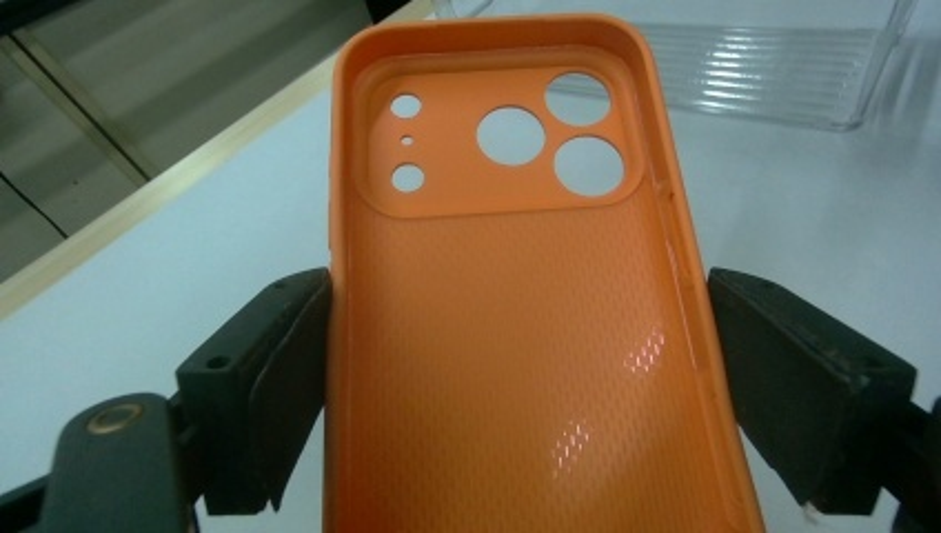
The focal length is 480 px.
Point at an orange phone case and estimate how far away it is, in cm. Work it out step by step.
Location: (531, 407)
Edges: (334, 274), (702, 274)
Span in the image = 702 - 334 = 368 px
Physical span ≈ 6.7 cm
Distance = focal length · physical span / span in the image = 480 · 6.7 / 368 = 8.7 cm
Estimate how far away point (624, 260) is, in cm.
9.2
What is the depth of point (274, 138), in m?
0.364
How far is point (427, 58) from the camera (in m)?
0.105
